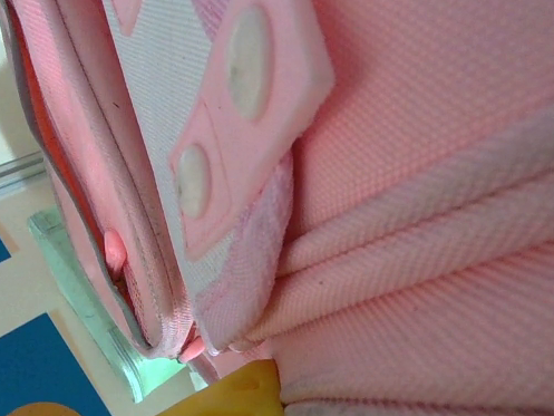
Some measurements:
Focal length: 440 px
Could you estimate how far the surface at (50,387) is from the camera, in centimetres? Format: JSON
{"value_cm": 66.4}

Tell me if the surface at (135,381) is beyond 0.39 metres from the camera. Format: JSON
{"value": true}

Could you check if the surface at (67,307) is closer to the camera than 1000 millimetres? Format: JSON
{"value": true}

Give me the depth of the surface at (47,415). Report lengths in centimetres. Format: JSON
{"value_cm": 64.7}

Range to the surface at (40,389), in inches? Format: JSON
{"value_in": 25.9}

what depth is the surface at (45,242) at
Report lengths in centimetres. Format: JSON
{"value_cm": 56.0}

